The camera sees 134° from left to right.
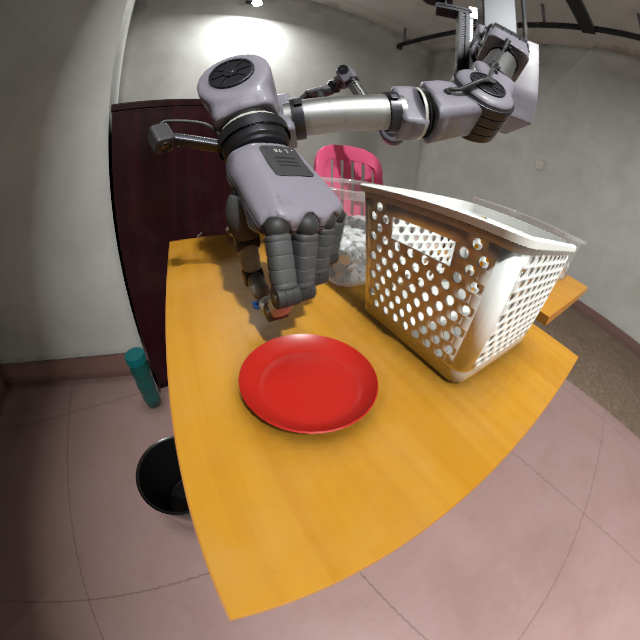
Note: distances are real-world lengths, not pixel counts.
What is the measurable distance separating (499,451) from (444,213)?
16.5 cm

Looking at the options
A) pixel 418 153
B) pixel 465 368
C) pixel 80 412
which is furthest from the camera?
pixel 418 153

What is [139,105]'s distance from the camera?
1.260 ft

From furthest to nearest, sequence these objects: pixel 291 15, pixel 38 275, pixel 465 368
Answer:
pixel 291 15 → pixel 38 275 → pixel 465 368

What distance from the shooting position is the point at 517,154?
1.955 metres

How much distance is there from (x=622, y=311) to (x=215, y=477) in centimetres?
300.7

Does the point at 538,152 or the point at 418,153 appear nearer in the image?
the point at 538,152

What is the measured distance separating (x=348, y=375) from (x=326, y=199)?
0.128 meters

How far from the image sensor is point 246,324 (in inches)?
9.81

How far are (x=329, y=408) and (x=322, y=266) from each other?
10.2 cm

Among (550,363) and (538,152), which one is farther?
(538,152)

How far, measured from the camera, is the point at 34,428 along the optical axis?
50.5 centimetres

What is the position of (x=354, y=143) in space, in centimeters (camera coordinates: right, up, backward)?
(39.3, 200.9, -265.7)

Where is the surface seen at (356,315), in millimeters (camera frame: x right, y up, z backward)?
(38, 5, -281)

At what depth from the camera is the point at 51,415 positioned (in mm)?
573

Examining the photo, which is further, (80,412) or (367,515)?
(80,412)

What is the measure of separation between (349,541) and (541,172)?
3.167 meters

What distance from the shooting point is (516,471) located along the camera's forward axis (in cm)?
60.3

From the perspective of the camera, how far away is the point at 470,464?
139 millimetres

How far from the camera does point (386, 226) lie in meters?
0.215

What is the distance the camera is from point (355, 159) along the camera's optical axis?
46.39 inches

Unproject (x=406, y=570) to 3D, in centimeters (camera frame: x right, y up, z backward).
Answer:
(19.1, -55.2, -40.3)

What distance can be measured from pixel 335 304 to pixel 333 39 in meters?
3.339
